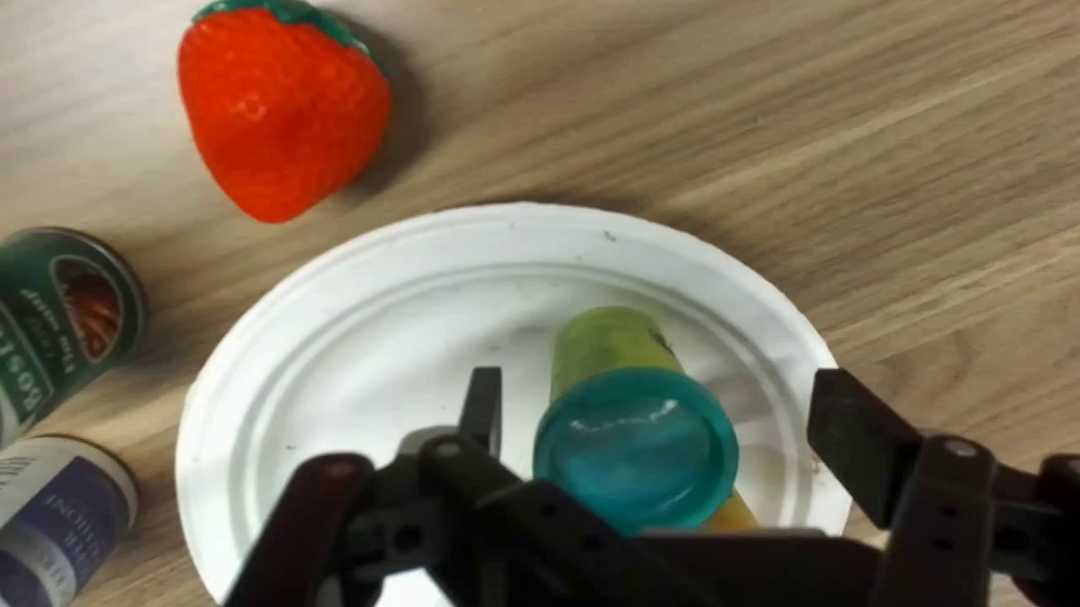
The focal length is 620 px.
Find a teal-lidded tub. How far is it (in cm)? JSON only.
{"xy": [636, 446], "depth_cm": 15.3}
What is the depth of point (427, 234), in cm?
16.1
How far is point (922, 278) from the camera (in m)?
0.20
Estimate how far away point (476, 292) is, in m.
0.18
